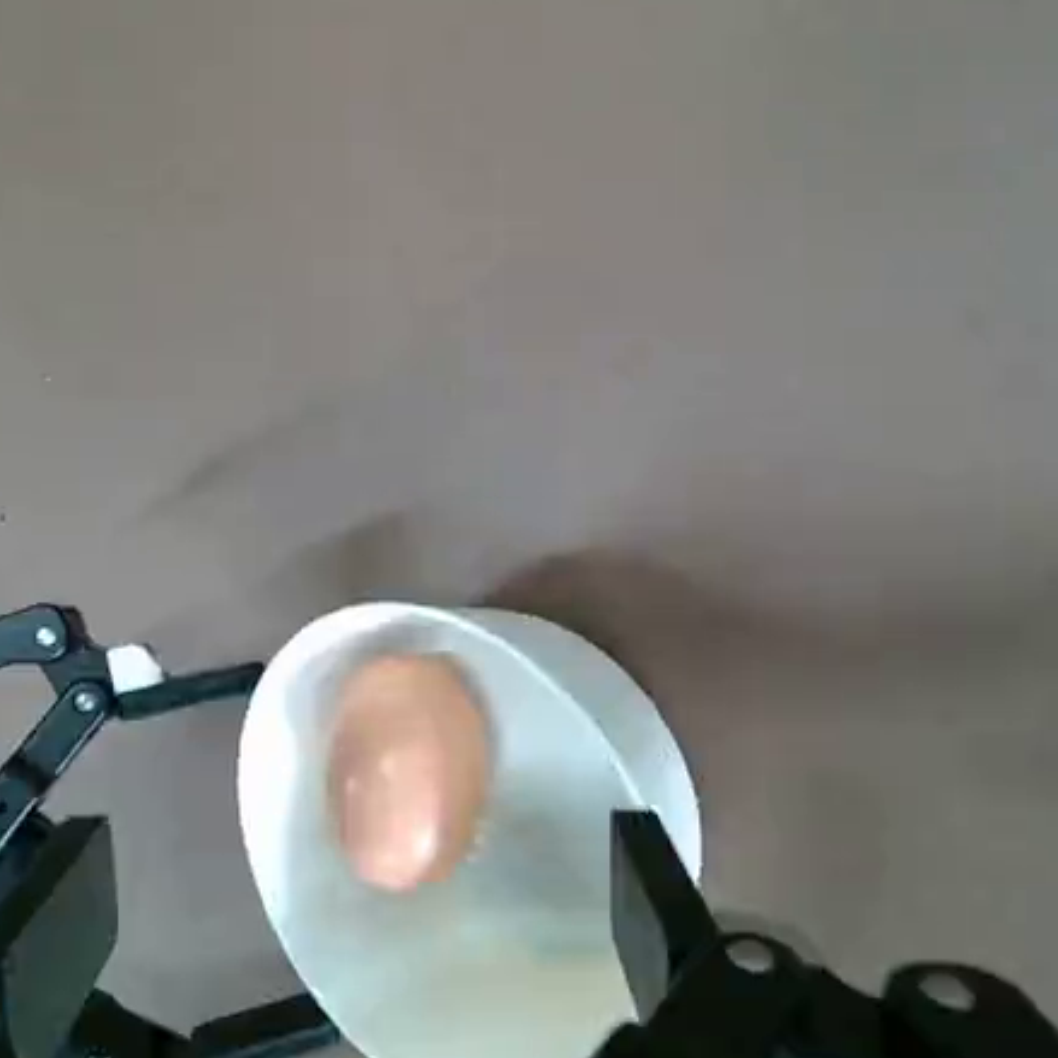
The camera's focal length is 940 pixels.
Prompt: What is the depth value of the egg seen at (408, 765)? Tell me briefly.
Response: Approximately 8.2in.

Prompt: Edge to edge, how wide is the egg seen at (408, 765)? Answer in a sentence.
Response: It measures about 1.5in.

